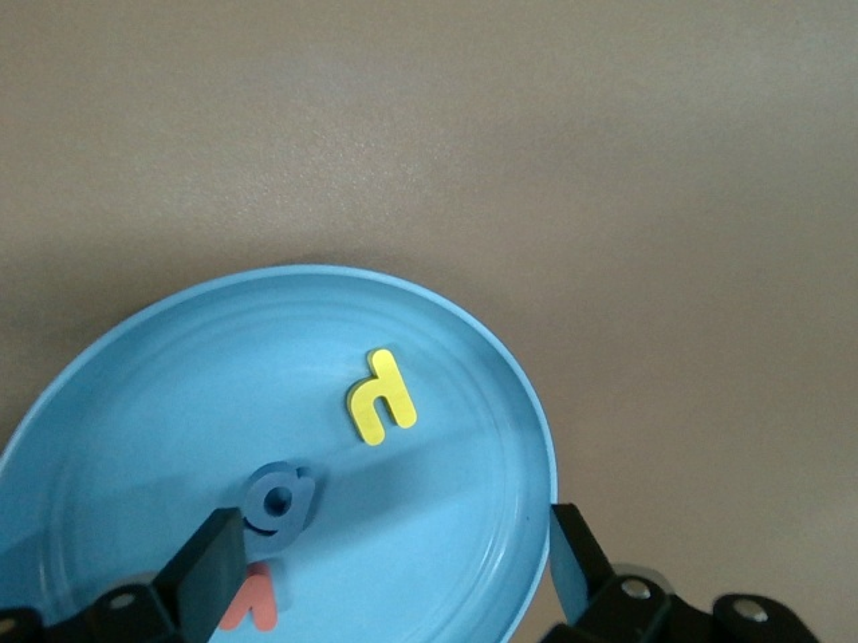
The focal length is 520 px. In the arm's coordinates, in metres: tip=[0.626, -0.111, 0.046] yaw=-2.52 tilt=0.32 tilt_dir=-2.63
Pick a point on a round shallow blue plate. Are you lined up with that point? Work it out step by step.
Round shallow blue plate: at (224, 381)
Going straight down, the gripper lands at: (367, 455)
Offset right in the picture: about -0.052 m
Offset up in the picture: about 0.036 m
Picture right, in the arm's axes = (cos(yaw), sin(yaw)) = (cos(-2.52), sin(-2.52)) = (-0.813, -0.582)
Picture up, in the arm's axes = (-sin(yaw), cos(yaw)) = (0.582, -0.813)
Move = offset right * picture right + offset up * picture up = -0.052 * (-0.813, -0.582) + 0.036 * (0.582, -0.813) = (0.063, 0.001) m
Target = tip + move = (0.626, -0.111) + (0.063, 0.001) = (0.689, -0.110) m
Length of the move = sqrt(0.063^2 + 0.001^2) = 0.063 m
Lined up (within 0.02 m)? 0.063 >= 0.02, so no
